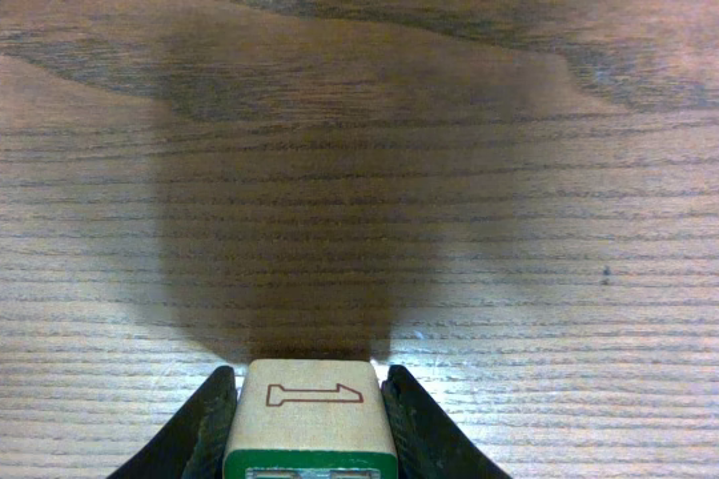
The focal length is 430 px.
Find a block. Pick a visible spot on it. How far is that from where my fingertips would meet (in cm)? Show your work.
Where the fingertips would meet: pixel (298, 392), depth ≈ 9.5 cm
Block: pixel (309, 433), depth ≈ 7.4 cm
Ahead = object depth − fingertip depth = 7.4 − 9.5 = -2.1 cm
Right of the fingertips ≈ 0.2 cm
Down from the fingertips ≈ -0.1 cm
Total distance = √(ahead² + right² + down²) = √((-2.1)² + 0.2² + (-0.1)²) = 2.1 cm
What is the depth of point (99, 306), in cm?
10.1
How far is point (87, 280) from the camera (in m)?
0.10
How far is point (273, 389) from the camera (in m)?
0.08
